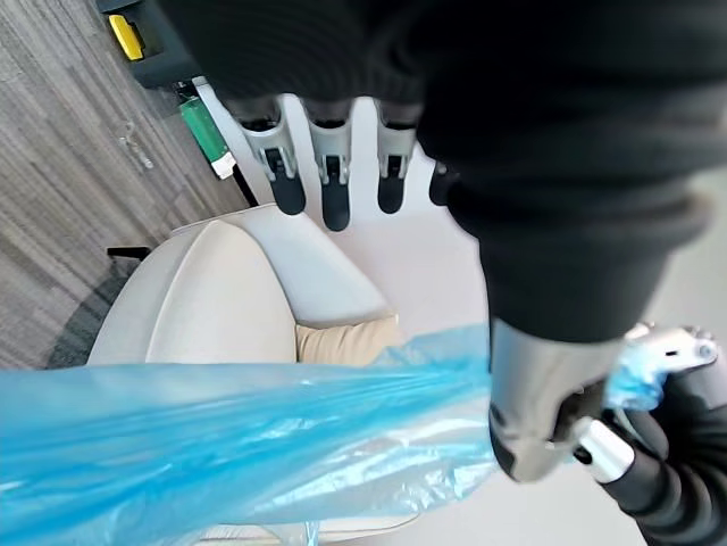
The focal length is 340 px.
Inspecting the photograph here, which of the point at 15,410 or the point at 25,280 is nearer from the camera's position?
the point at 15,410

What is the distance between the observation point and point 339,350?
3.200 feet

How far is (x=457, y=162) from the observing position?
0.053 meters

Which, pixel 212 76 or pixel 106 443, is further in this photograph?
pixel 106 443

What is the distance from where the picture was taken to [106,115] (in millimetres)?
1009

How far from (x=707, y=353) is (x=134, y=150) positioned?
55.12 inches

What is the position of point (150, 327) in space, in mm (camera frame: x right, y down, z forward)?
(-390, 80, 593)

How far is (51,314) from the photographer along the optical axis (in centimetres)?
74.1

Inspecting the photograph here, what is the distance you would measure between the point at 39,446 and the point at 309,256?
871 millimetres

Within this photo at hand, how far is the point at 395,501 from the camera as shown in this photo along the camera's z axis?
14.9cm

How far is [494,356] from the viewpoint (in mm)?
74

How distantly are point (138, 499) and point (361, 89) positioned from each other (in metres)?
0.153

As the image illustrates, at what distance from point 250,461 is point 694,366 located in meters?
0.165

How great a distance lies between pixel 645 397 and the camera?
0.122 metres

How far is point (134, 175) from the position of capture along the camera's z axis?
108.0 cm

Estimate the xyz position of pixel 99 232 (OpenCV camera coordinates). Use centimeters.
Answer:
(-73.0, -12.6, 90.3)

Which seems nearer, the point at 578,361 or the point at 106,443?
the point at 578,361

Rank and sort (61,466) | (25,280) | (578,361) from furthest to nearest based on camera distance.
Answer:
(25,280) > (61,466) > (578,361)

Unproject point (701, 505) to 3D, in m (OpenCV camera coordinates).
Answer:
(0.111, 0.077, 0.115)

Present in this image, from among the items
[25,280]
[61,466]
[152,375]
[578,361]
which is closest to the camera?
[578,361]

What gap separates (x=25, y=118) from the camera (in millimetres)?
758

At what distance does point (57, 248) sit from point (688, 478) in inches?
42.55

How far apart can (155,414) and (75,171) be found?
1.048m
